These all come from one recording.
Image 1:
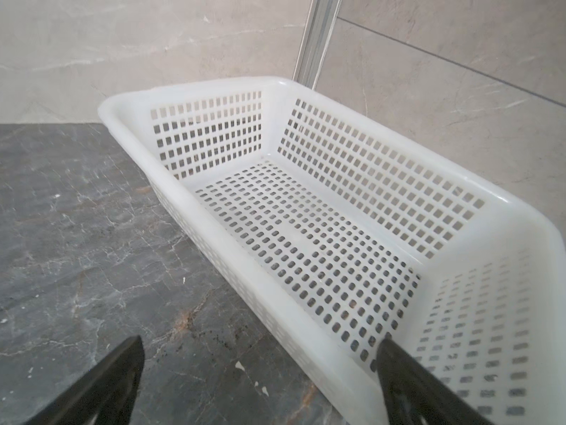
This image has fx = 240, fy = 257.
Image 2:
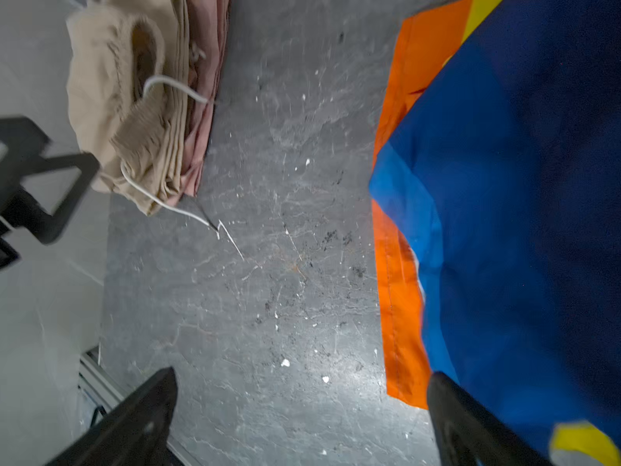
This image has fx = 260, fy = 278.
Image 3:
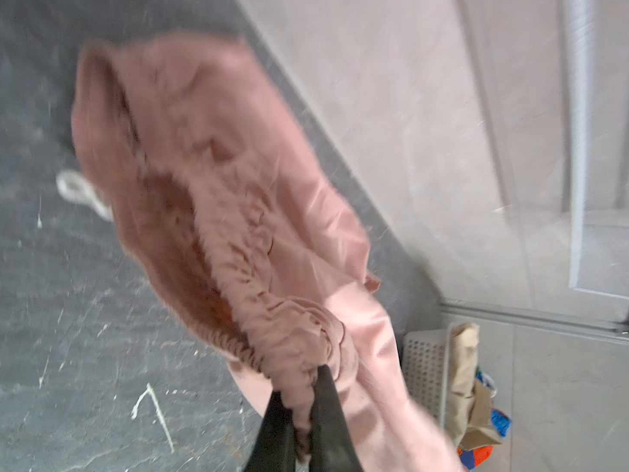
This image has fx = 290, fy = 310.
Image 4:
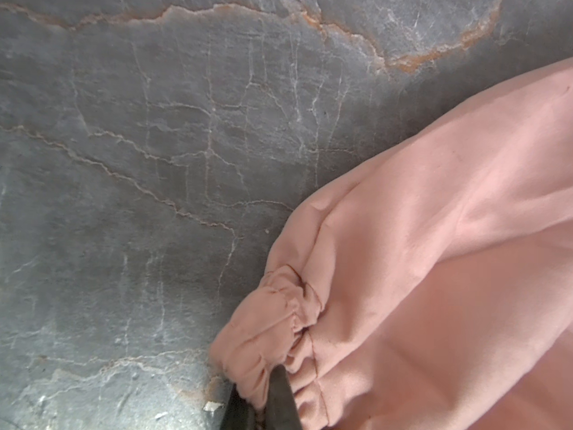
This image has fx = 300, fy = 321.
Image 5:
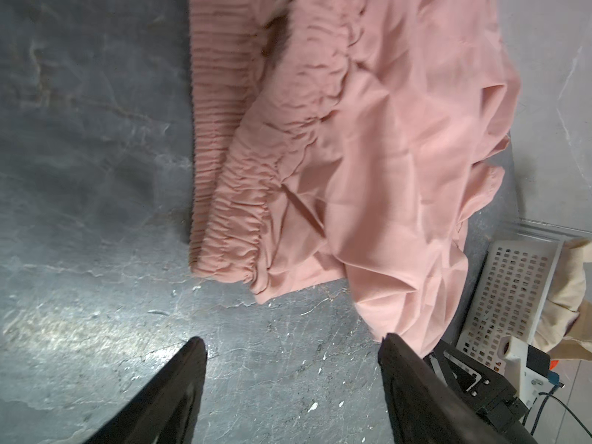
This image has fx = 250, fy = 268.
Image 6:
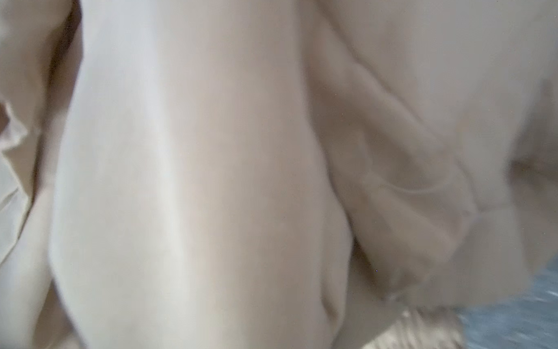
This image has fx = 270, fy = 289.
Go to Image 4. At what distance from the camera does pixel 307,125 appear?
12.7 centimeters
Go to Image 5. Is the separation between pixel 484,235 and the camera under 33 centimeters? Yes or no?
No
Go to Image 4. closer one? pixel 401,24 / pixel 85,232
Pixel 85,232
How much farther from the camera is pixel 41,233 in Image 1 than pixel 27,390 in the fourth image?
10.9 centimeters
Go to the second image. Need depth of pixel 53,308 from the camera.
54.4 centimeters
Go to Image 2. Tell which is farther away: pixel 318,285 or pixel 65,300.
Pixel 65,300
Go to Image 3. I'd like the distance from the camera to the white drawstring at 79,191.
21.3 centimeters
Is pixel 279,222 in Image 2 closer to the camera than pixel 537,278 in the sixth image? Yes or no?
No
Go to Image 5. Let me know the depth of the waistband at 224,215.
13.0 centimeters
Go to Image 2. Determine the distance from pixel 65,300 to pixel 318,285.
61.7 centimeters
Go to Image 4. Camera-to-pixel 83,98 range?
9.5 centimeters
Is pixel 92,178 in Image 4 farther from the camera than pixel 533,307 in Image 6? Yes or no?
No
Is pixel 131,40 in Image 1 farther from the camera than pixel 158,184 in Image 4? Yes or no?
Yes
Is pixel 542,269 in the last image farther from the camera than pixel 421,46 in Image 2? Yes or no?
No
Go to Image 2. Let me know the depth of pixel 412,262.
21.3 centimeters
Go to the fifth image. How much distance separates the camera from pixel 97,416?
13.3 centimeters
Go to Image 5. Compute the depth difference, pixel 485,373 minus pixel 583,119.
-9.6 centimeters
